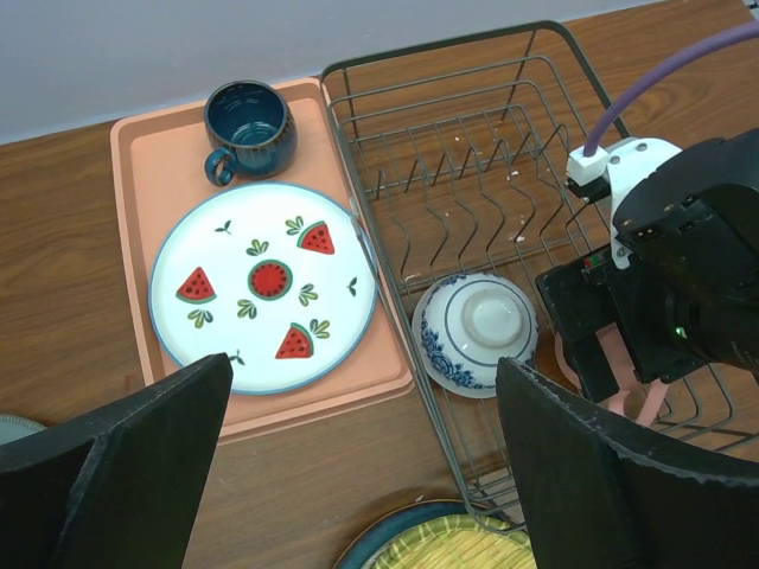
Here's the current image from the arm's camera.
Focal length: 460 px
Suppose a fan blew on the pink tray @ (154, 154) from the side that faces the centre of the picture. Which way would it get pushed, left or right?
Left
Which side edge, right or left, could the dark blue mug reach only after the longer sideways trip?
Right
